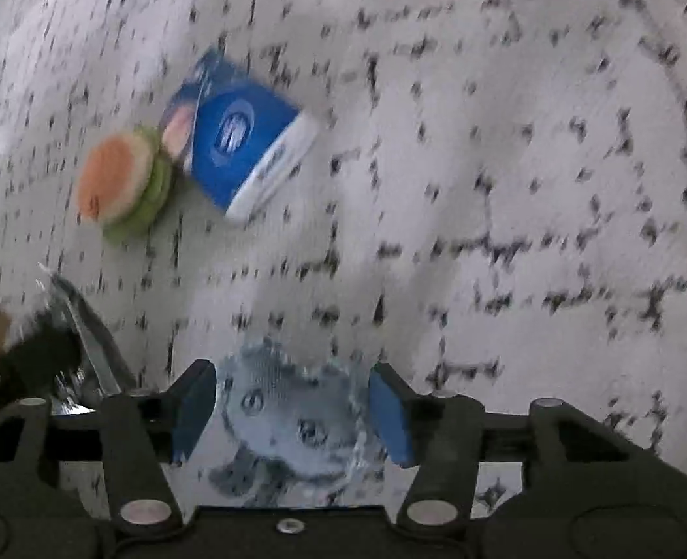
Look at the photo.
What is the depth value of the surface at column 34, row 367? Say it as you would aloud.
thirteen centimetres
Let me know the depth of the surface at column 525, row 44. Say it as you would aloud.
seventeen centimetres
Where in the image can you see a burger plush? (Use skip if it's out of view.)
column 123, row 193
